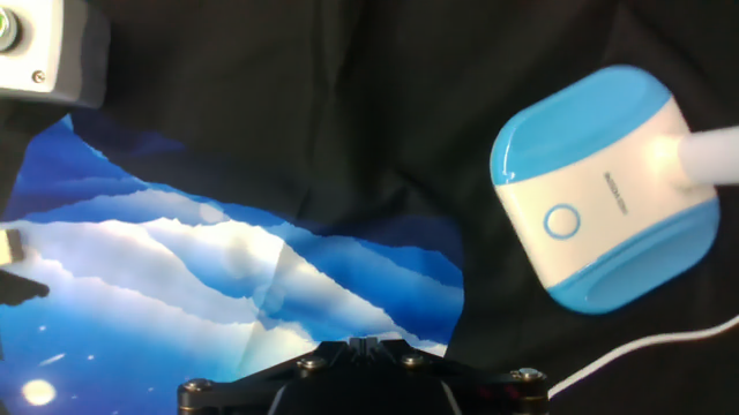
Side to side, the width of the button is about 2.6 centimeters.
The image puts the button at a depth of 39.6 centimeters.
